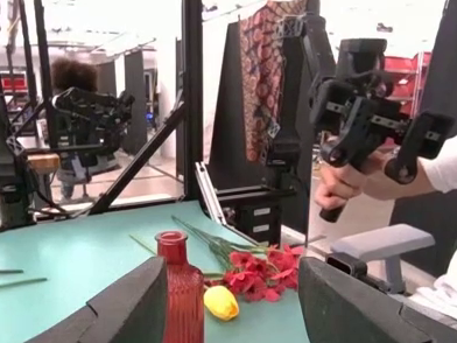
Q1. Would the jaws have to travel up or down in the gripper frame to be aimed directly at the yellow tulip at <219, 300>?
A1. down

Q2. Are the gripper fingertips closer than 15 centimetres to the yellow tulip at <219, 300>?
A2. no

